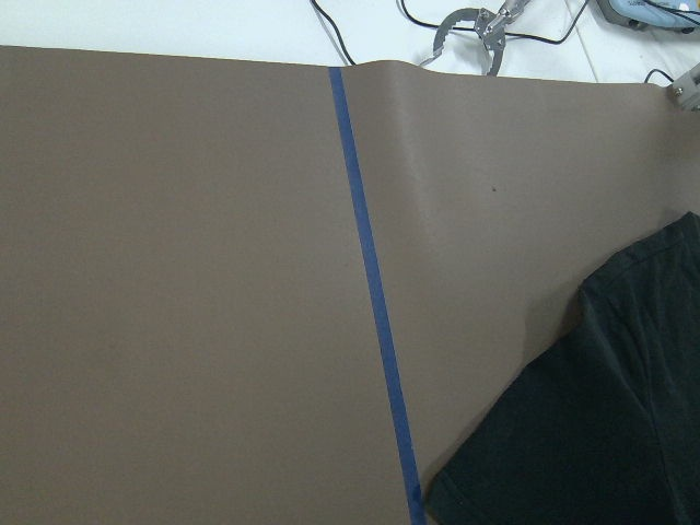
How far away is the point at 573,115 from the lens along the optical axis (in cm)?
48.0

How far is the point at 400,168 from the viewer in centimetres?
40.3

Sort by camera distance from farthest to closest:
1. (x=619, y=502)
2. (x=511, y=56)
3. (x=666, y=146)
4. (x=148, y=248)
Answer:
(x=511, y=56) > (x=666, y=146) > (x=619, y=502) > (x=148, y=248)

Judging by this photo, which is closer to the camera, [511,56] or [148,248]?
[148,248]

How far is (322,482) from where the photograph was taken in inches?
12.03

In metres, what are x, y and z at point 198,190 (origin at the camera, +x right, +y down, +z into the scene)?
(-0.104, -0.051, 0.348)

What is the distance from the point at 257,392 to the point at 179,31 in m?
0.389

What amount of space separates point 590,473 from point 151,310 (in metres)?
0.315

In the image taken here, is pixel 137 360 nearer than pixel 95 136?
Yes

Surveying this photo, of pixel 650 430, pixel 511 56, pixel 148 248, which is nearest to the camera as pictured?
pixel 148 248

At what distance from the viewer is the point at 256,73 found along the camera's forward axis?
15.57 inches

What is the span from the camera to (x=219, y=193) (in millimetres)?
352

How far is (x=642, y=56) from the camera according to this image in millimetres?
715

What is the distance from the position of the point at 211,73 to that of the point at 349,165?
124 mm

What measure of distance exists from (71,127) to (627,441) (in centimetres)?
44.6

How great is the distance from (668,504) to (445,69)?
18.82 inches

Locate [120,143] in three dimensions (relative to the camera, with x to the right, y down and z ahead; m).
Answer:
(-0.156, -0.082, 0.344)

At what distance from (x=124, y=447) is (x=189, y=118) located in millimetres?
223

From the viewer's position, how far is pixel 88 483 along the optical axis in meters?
0.272

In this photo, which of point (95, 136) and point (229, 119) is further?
point (229, 119)

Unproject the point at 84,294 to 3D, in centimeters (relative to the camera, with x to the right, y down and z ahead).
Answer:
(-15.9, 1.8, 30.5)

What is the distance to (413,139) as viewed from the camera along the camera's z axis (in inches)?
16.39

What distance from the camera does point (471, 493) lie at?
32.7 centimetres
